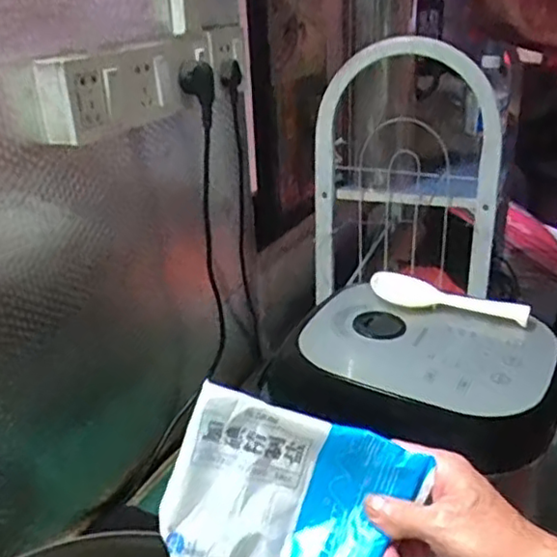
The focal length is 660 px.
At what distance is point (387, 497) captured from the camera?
44.3cm

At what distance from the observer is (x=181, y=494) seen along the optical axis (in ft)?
1.436

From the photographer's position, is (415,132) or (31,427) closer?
(31,427)

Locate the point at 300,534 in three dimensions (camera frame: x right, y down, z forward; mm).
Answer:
(15, 173, 446)

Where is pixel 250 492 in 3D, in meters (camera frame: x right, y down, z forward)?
(-0.018, 0.142, 0.438)

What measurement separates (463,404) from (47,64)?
0.544 meters

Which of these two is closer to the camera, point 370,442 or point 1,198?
point 370,442

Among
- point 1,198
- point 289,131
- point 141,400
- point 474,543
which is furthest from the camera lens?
point 289,131

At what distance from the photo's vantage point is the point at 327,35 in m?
1.338

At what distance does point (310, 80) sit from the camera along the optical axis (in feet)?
4.362

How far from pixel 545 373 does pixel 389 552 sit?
15.23 inches

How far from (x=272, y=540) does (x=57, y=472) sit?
49.3 cm

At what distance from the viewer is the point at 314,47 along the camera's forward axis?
4.376ft

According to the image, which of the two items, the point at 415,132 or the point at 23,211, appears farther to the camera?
the point at 415,132

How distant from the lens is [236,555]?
0.433 metres

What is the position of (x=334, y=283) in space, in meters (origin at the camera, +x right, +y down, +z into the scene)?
(0.103, 0.009, 1.205)

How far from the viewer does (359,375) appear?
27.97 inches

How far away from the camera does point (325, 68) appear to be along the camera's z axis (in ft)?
4.476

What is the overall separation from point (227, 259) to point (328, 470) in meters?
0.686

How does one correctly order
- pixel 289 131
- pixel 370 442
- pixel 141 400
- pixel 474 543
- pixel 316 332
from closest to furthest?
pixel 474 543 → pixel 370 442 → pixel 316 332 → pixel 141 400 → pixel 289 131

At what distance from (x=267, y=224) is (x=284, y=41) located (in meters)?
0.362

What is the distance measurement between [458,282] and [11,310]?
2.651ft

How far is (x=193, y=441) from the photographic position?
442 millimetres
